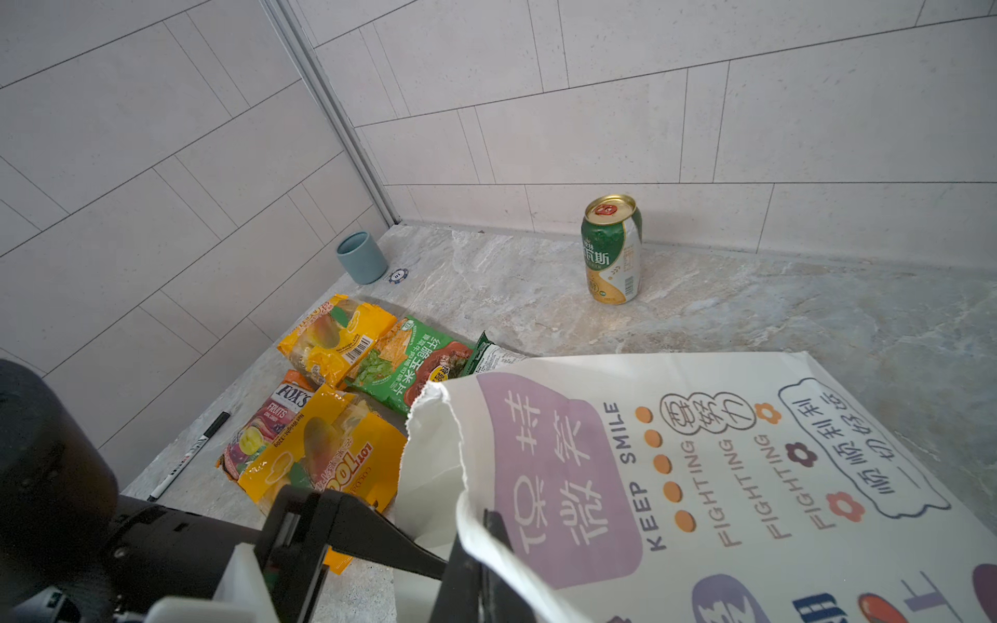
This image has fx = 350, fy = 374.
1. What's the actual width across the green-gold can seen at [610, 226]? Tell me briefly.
Looks like 6 centimetres.
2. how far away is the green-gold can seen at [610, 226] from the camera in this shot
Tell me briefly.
About 38 centimetres from the camera.
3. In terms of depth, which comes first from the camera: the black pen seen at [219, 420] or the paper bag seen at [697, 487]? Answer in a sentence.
I'd say the paper bag.
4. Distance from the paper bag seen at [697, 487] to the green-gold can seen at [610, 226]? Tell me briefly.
Approximately 28 centimetres.
